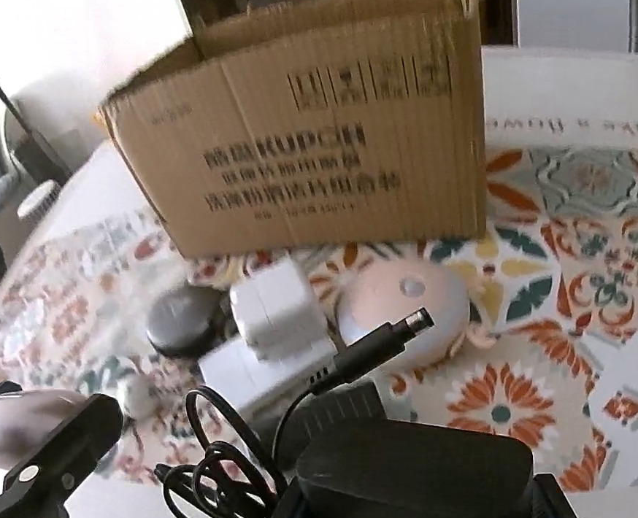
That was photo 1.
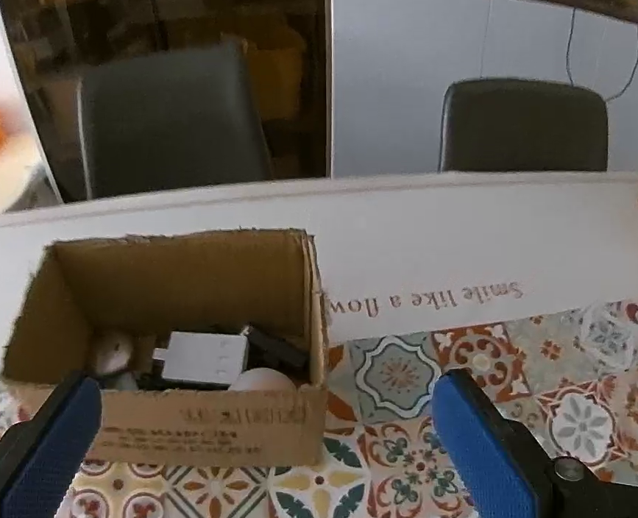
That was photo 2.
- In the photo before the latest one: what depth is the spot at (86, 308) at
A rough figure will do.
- Approximately 384 millimeters.
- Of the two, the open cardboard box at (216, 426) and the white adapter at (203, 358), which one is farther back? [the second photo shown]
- The white adapter is further away.
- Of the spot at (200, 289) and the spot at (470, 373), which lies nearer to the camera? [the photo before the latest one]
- The spot at (470, 373) is in front.
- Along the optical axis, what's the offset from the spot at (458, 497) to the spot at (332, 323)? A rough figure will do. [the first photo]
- 196 millimeters farther.
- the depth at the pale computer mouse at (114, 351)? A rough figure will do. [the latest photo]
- Looks like 410 millimeters.
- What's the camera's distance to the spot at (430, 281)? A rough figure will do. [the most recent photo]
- It's 542 millimeters away.
